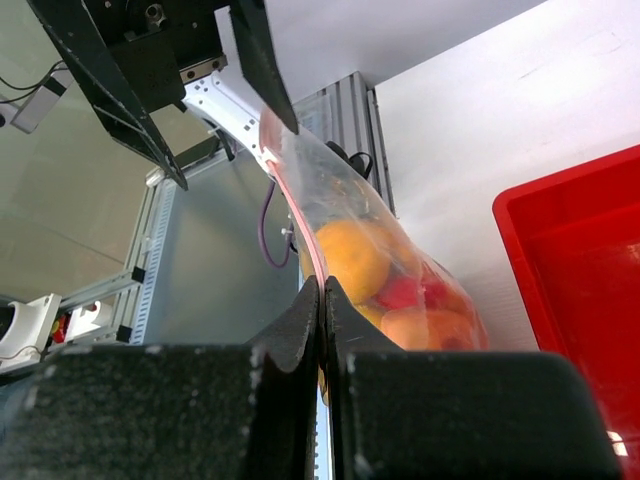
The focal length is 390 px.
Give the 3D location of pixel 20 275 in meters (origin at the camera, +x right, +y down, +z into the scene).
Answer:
(-1.169, 0.129, 1.486)

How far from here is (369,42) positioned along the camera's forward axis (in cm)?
66.0

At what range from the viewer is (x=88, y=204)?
1533 millimetres

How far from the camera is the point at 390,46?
664mm

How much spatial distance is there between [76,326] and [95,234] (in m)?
0.882

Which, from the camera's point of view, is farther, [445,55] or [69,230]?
[69,230]

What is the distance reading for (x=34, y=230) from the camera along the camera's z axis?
1.413 m

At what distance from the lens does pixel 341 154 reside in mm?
465

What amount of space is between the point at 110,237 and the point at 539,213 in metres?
1.641

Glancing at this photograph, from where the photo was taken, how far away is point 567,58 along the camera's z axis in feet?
1.627

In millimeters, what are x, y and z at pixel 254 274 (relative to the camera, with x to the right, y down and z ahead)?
(-112, 52, 628)

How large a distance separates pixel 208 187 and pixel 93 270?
1078mm

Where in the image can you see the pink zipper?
[300, 224]

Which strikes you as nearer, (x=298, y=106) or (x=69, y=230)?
(x=298, y=106)

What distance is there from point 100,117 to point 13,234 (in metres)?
1.483

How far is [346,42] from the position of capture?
26.01 inches

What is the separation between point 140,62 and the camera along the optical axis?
0.255 meters

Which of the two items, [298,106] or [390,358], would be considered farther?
[298,106]
